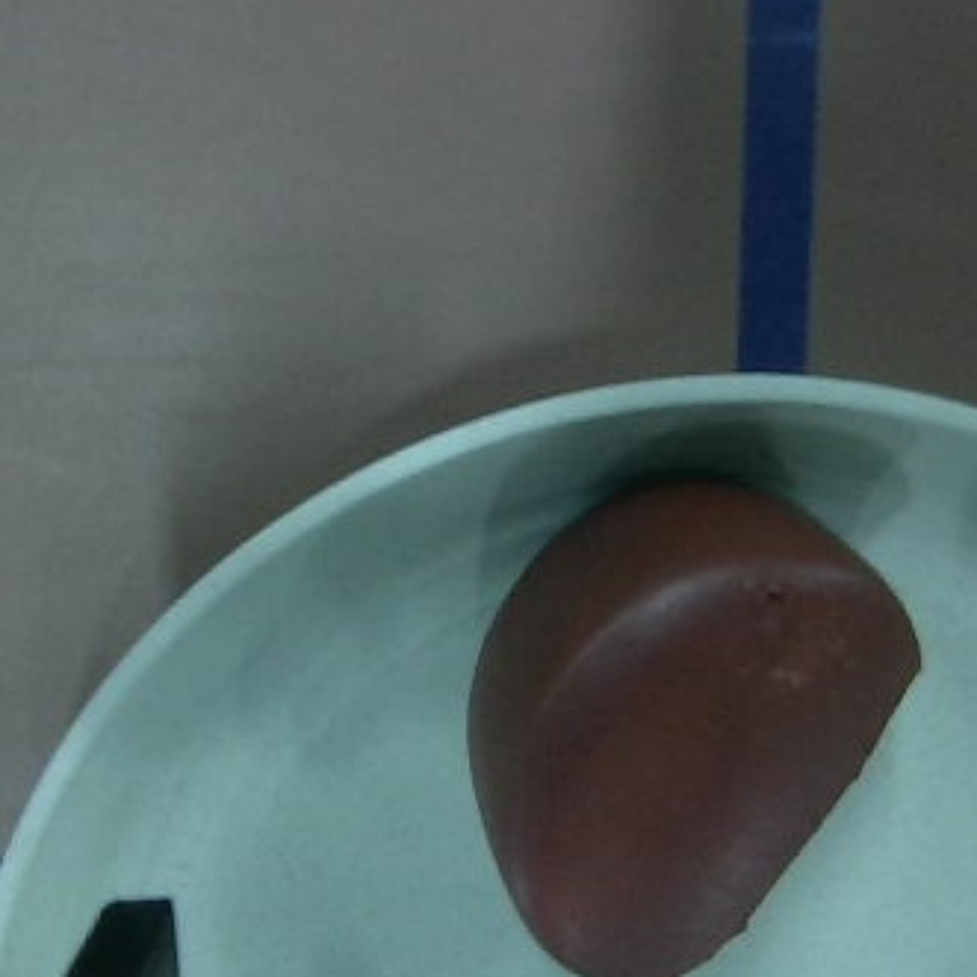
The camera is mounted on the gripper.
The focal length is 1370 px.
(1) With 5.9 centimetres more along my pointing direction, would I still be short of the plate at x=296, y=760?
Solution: no
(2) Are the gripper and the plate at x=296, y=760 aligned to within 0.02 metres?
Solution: no
